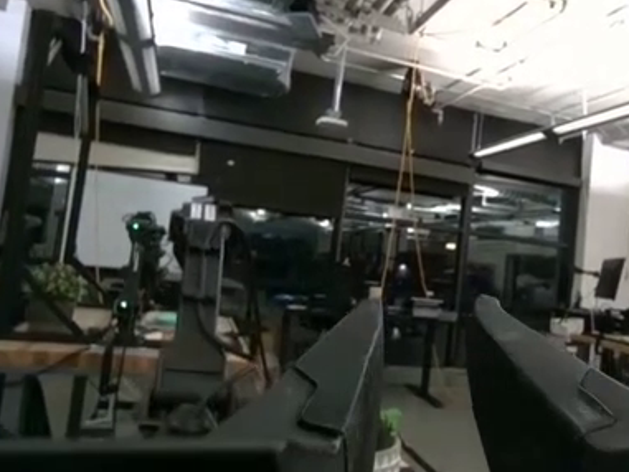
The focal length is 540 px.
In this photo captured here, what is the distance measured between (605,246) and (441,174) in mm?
1763

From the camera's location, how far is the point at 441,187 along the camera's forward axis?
212.05 inches

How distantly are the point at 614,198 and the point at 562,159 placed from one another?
0.700m

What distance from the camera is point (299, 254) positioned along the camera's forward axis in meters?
5.245

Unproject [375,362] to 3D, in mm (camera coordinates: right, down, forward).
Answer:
(10, 20, 87)

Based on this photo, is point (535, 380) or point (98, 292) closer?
point (535, 380)

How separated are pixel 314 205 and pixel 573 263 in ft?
9.151

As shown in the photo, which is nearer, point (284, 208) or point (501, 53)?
point (501, 53)

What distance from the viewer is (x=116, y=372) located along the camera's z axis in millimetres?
1849

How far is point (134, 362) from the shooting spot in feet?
6.060

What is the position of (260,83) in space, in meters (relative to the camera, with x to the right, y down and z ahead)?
(-0.458, -1.336, 4.822)

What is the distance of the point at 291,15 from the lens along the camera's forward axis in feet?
12.287

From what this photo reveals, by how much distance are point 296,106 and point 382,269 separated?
1.795m

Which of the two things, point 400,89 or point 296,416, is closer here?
point 296,416

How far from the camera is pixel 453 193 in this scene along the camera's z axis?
17.684ft

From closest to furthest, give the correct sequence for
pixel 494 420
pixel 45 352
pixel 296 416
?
1. pixel 296 416
2. pixel 494 420
3. pixel 45 352

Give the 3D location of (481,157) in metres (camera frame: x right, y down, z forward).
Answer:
(1.712, -0.805, 5.352)

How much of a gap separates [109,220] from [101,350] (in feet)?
11.605

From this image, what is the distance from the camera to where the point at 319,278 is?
5253 mm

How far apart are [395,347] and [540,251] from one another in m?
1.845

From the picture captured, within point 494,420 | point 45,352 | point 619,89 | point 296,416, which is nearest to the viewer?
point 296,416

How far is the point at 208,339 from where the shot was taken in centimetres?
55.8

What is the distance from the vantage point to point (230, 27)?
402.7 centimetres
